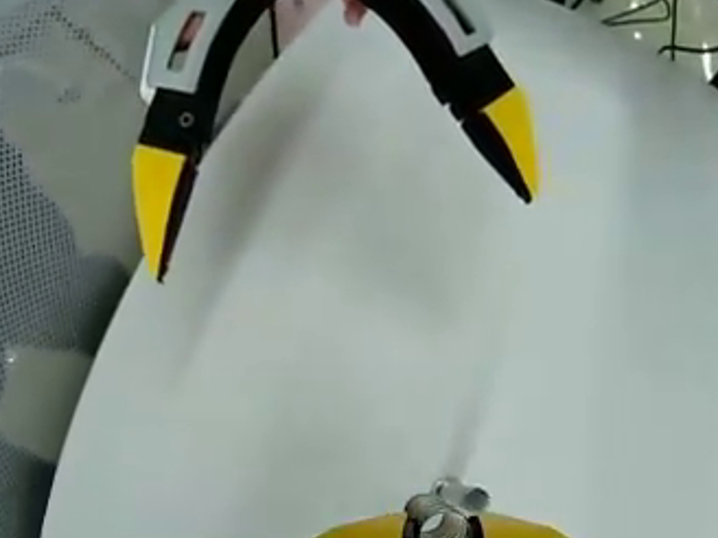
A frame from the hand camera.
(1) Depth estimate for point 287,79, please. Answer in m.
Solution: About 0.324 metres
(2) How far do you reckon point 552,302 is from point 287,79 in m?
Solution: About 0.243 metres
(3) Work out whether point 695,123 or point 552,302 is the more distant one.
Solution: Point 695,123
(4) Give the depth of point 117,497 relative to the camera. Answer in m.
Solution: About 0.204 metres
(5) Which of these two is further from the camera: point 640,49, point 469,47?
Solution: Point 640,49
